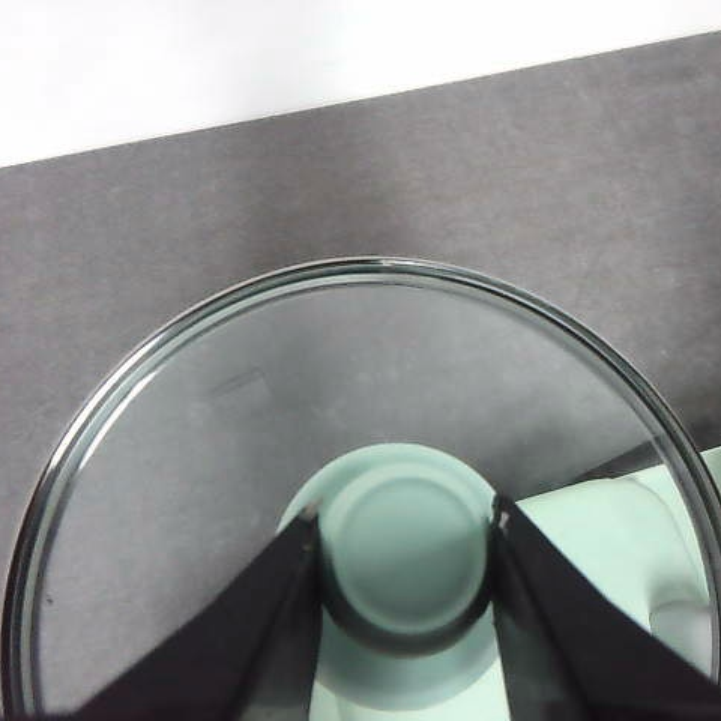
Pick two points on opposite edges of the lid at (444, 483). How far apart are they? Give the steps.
True span ≈ 15.0 cm
Edges: (38, 487), (709, 481)
Span in pixels = √((709 - 38)² + (487 - 481)²) = 671 px
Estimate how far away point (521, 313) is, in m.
0.17
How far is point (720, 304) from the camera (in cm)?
45.3
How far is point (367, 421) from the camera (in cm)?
41.2
